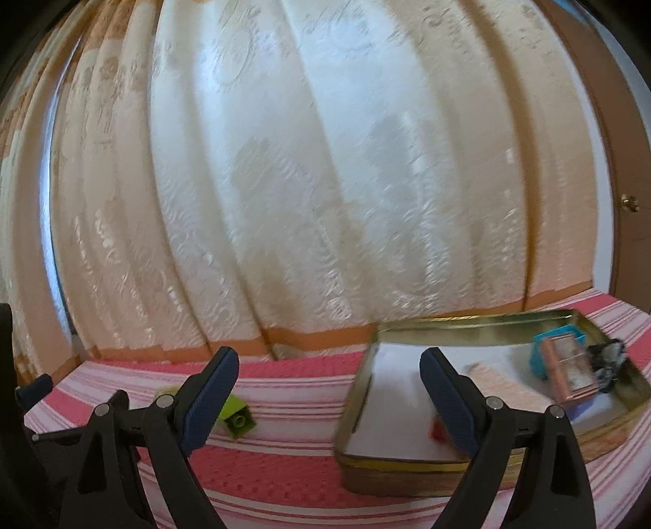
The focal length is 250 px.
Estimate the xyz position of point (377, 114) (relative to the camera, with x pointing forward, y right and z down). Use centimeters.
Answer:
(25.0, 6.0, -20.1)

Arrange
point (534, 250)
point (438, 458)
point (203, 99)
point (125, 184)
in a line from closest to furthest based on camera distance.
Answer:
1. point (438, 458)
2. point (125, 184)
3. point (203, 99)
4. point (534, 250)

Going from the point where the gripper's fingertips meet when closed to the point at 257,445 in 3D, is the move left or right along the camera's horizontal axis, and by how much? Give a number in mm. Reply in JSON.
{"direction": "left", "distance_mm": 68}

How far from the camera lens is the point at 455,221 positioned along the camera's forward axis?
28.0cm

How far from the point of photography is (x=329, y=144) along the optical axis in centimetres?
26.7

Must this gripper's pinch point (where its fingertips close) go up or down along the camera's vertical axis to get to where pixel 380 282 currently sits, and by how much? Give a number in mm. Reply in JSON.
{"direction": "up", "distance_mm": 33}

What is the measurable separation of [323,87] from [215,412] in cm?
33.9

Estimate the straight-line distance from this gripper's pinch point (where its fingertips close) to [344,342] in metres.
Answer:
0.213

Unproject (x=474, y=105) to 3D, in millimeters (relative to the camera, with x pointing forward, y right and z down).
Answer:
(242, 206, -246)

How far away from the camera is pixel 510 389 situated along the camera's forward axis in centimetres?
13.7

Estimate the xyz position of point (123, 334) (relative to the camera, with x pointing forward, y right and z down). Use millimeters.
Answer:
(339, -379, 101)

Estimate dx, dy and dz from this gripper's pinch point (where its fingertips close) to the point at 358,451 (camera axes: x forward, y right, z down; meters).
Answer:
(0.043, 0.024, 0.105)

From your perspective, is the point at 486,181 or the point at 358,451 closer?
the point at 358,451

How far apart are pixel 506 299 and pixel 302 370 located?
329mm

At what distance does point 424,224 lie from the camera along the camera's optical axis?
28.7cm

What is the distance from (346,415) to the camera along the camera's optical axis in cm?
16.8

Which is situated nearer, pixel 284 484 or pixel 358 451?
pixel 284 484

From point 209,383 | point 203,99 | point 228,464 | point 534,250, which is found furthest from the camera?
point 534,250

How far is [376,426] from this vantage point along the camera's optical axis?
196 millimetres

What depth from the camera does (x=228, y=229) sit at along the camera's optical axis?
32.8 centimetres

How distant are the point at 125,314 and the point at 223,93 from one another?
0.395 m

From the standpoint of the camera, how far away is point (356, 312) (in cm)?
32.0

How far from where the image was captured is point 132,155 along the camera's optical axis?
23.7cm

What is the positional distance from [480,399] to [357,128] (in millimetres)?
300

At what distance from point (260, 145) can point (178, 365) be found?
1.170 ft

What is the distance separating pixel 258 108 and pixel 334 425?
0.368m

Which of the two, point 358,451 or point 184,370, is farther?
point 184,370
